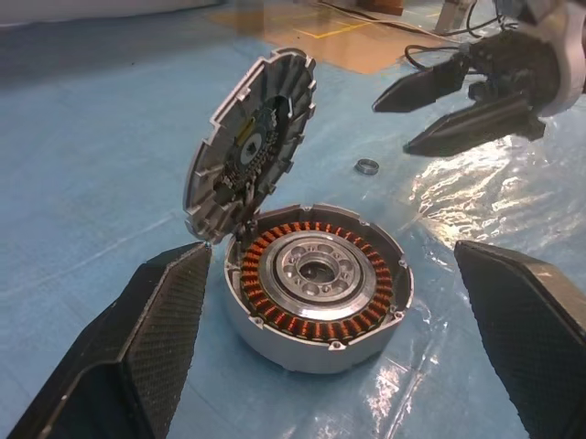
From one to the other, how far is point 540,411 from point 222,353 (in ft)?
0.46

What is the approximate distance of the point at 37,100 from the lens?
13.76 inches

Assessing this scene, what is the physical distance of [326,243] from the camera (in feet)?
0.66

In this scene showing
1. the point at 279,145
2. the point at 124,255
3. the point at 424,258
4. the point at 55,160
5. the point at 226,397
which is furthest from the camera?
the point at 55,160

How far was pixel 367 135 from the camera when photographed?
0.37m

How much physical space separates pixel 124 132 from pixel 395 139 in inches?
10.30

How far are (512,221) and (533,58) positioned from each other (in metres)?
0.12

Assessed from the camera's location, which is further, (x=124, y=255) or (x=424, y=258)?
(x=424, y=258)

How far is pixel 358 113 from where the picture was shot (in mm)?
413

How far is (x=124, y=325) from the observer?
64 mm

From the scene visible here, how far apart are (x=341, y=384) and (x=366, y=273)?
0.06 meters

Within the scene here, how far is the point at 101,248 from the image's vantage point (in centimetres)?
21.4

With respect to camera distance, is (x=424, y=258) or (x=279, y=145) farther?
(x=424, y=258)

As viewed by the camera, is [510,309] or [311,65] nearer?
[510,309]

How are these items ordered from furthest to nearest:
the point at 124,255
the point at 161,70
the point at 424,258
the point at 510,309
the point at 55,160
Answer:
the point at 161,70 > the point at 55,160 > the point at 424,258 > the point at 124,255 > the point at 510,309

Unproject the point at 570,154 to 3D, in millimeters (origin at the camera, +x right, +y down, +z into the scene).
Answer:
(310, -74, 398)

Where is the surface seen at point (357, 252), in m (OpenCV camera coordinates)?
(0.035, 0.018, 0.197)

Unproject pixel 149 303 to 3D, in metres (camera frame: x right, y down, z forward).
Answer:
(-0.028, 0.016, 0.069)

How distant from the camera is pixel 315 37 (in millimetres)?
658

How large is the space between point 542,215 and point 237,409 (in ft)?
0.94

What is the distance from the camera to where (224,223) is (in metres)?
0.17

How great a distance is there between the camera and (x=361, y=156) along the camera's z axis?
0.34 meters

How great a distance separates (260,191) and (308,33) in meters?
0.59
